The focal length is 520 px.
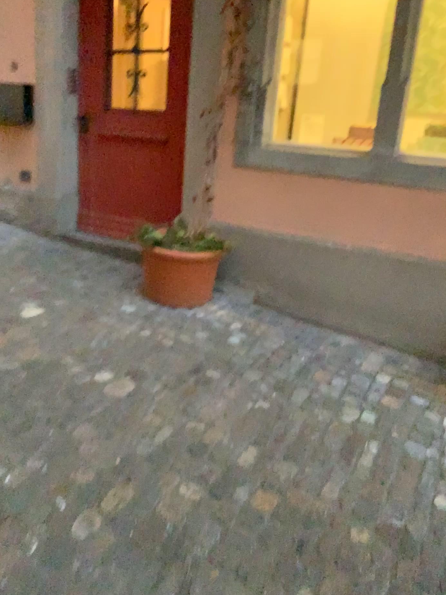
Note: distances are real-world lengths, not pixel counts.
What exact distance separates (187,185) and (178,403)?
5.57 feet

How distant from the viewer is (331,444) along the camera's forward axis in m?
2.05

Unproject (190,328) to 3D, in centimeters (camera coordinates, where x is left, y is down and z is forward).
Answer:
(18, 17, 290)

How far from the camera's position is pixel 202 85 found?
10.6ft

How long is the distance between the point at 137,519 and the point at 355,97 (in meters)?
3.12

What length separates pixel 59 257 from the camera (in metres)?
3.73

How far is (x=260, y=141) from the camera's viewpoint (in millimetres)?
3163

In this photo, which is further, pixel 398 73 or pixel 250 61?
pixel 250 61

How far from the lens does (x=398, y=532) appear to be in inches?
65.3

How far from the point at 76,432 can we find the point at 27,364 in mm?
542

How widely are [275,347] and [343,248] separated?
71 centimetres

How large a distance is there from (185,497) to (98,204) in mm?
2910

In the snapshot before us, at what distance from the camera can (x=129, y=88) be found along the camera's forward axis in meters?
4.76

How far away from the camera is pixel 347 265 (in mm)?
2986

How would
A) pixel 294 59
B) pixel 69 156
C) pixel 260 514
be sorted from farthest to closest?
pixel 69 156
pixel 294 59
pixel 260 514

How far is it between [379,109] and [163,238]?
146cm

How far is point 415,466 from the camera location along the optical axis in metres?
2.00

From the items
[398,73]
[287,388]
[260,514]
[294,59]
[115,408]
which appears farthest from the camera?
[294,59]

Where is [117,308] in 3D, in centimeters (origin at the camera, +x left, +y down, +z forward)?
(61, 7, 300)

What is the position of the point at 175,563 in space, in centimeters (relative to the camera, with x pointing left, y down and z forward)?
(13, 73, 143)

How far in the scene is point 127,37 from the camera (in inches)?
181

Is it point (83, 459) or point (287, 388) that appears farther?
point (287, 388)

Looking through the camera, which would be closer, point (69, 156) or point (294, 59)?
point (294, 59)
